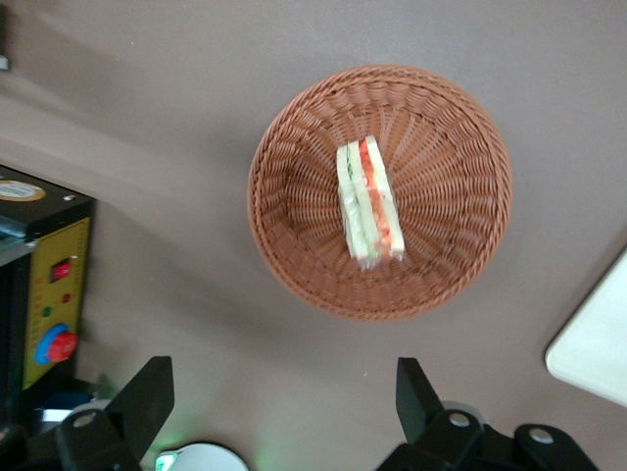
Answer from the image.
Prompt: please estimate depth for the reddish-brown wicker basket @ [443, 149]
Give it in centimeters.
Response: Roughly 44 centimeters from the viewpoint.

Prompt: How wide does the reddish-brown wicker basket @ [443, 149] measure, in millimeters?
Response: That'd be about 288 millimeters.

